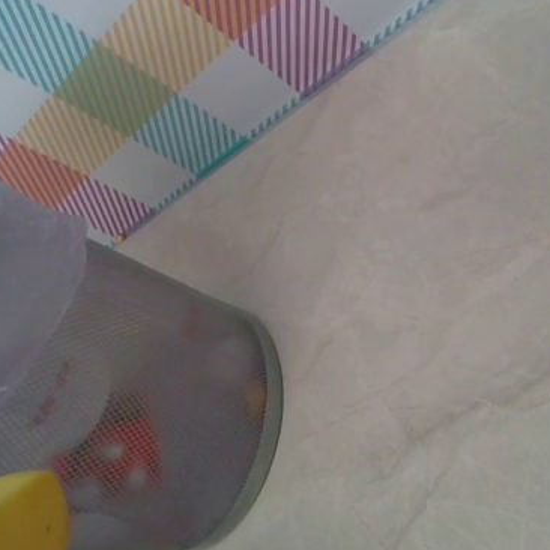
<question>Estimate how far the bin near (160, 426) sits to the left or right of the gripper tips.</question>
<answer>126 millimetres left, more or less.</answer>
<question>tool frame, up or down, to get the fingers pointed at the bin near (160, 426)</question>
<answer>It's down in the gripper's frame.</answer>
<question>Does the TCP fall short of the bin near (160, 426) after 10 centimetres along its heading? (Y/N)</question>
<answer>Y</answer>
